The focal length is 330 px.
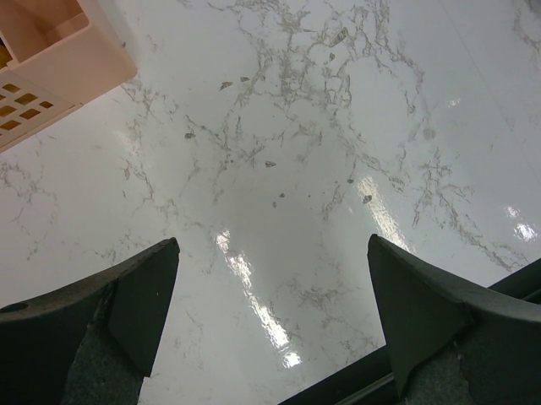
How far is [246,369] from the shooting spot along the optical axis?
32.9cm

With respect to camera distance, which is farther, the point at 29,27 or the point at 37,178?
the point at 37,178

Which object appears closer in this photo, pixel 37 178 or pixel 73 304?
pixel 73 304

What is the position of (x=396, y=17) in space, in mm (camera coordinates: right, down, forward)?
(125, -193, 339)

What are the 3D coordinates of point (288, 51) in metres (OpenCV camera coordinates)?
(0.014, -0.155, 0.336)

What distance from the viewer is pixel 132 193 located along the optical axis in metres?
0.329

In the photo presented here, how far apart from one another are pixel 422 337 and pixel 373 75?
0.993 feet

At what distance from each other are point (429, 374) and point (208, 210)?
26.8cm

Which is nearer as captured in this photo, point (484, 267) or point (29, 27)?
point (29, 27)

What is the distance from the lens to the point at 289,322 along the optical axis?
1.085 feet

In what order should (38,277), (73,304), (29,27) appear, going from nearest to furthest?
(73,304) → (29,27) → (38,277)

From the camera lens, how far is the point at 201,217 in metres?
0.330

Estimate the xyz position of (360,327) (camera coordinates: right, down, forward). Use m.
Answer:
(0.086, 0.125, 0.333)

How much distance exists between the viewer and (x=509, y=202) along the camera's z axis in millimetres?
339

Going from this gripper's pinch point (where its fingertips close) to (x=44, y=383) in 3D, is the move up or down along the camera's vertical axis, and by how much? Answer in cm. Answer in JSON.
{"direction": "down", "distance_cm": 1.7}

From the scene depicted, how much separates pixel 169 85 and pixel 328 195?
19.5cm

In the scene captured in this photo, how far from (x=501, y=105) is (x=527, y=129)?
1.42 inches

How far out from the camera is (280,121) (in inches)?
13.16

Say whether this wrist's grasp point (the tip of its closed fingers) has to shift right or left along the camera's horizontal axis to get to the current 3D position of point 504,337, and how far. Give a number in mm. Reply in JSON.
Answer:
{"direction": "right", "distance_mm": 44}

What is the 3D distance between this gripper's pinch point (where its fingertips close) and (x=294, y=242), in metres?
0.185

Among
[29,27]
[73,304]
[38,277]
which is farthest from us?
[38,277]

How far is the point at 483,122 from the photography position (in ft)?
1.114

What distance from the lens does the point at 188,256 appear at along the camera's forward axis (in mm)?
329

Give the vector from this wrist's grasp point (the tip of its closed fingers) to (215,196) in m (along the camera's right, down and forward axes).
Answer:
(-0.058, -0.026, 0.182)

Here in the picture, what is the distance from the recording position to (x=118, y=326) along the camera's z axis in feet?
0.304

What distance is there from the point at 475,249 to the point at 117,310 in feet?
1.148

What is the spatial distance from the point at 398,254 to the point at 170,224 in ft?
0.851
